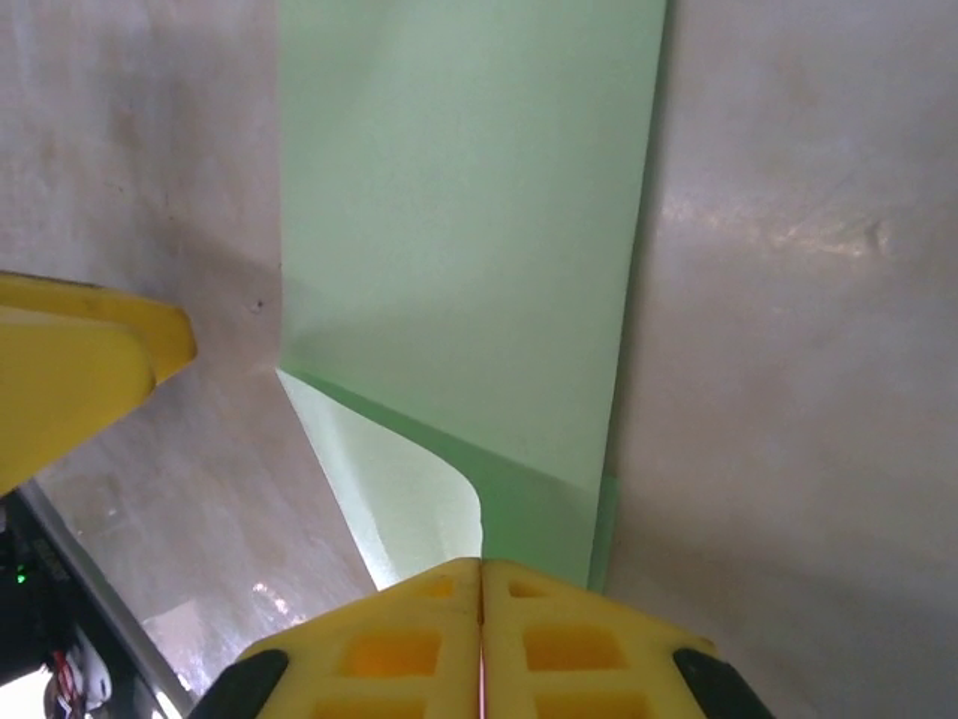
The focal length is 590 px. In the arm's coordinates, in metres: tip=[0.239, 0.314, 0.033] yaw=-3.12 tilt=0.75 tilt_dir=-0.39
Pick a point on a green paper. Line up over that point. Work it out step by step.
Green paper: at (464, 138)
Where the gripper would land: (556, 541)
Error right in the image: about -0.021 m
Error up in the image: about 0.073 m
Image right, in the arm's axes = (cos(yaw), sin(yaw)) = (cos(-3.12), sin(-3.12)) = (-1.000, -0.022)
Image up, in the arm's axes = (-sin(yaw), cos(yaw)) = (0.022, -1.000)
Move = error right * image right + error up * image up = -0.021 * (-1.000, -0.022) + 0.073 * (0.022, -1.000) = (0.023, -0.073) m
New position = tip + move = (0.239, 0.314) + (0.023, -0.073) = (0.262, 0.241) m
Length of the move = sqrt(0.023^2 + (-0.073)^2) = 0.077 m
Already lined up (within 0.02 m)? 0.077 >= 0.02, so no
